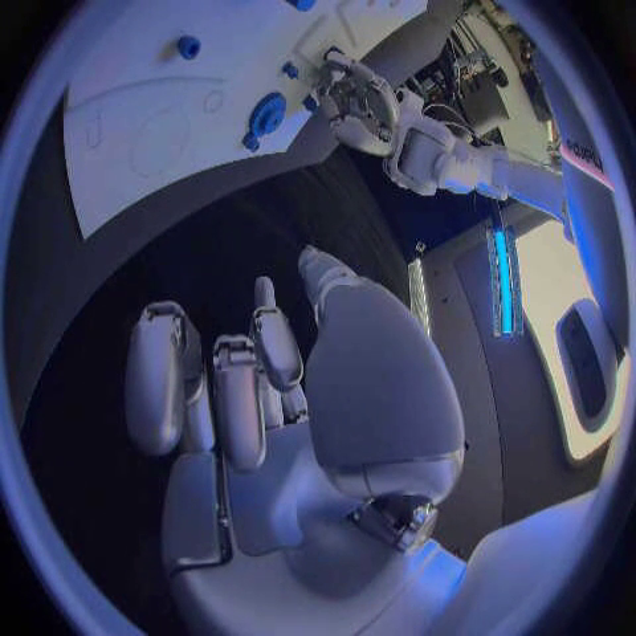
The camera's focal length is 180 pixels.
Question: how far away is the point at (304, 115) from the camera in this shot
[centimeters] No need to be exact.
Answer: 27 centimeters

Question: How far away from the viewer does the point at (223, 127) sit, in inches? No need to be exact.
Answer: 6 inches

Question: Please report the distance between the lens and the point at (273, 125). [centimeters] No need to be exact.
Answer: 20 centimeters

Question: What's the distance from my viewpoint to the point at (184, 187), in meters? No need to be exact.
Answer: 0.20 meters

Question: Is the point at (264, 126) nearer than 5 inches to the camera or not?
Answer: No

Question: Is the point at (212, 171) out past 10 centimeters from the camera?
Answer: Yes

